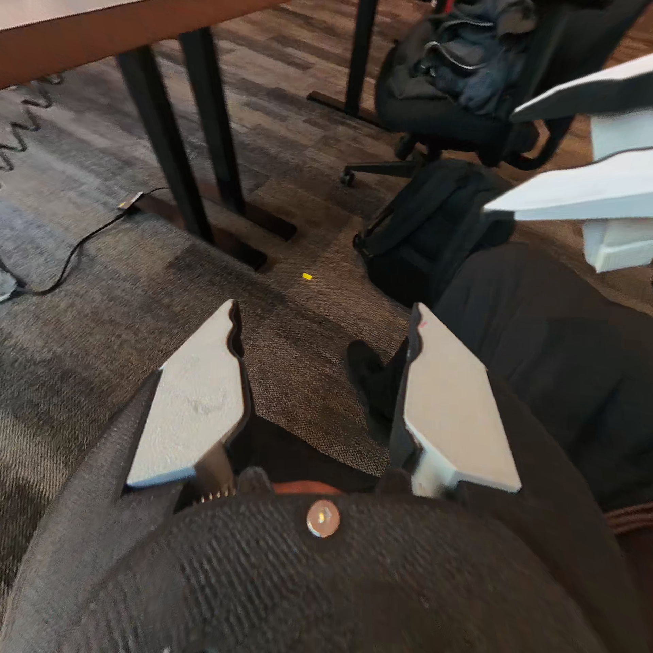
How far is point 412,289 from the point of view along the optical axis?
875 mm

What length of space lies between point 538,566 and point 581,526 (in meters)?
0.014

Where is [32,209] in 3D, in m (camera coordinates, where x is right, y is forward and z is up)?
(-1.088, 1.015, 0.433)

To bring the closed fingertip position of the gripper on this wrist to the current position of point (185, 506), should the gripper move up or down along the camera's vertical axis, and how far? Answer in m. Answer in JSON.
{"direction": "down", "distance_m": 0.052}

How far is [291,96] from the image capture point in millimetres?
1638

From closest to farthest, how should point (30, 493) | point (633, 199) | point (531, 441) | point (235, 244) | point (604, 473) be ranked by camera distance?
point (531, 441)
point (633, 199)
point (604, 473)
point (30, 493)
point (235, 244)

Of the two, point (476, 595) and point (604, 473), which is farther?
point (604, 473)

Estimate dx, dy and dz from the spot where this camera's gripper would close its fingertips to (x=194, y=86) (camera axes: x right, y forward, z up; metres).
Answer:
(-0.372, 0.618, 0.659)

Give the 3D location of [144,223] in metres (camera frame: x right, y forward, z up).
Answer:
(-0.689, 1.037, 0.389)

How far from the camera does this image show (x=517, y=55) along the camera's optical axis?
0.625 metres

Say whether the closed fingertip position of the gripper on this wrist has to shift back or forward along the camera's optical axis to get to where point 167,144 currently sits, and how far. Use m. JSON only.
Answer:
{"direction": "forward", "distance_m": 0.576}

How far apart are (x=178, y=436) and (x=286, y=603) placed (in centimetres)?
4.4

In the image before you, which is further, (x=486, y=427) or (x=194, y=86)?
(x=194, y=86)

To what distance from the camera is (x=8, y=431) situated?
66.6cm

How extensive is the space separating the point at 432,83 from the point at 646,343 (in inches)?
34.75

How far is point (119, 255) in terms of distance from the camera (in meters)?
0.953

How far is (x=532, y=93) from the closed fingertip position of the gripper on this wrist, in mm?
839

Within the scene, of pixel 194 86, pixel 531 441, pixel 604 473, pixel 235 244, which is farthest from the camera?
pixel 235 244

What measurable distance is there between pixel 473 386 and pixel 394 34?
11.115ft

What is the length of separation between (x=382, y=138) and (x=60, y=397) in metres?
1.764

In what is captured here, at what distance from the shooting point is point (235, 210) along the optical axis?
1.090m

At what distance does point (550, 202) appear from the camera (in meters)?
0.122

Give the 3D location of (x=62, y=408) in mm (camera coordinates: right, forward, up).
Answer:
(-677, 702, -210)

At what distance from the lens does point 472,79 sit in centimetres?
66.0

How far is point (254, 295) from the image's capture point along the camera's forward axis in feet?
3.052

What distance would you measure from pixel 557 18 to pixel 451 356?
82.5 centimetres

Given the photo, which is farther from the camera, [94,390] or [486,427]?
[94,390]
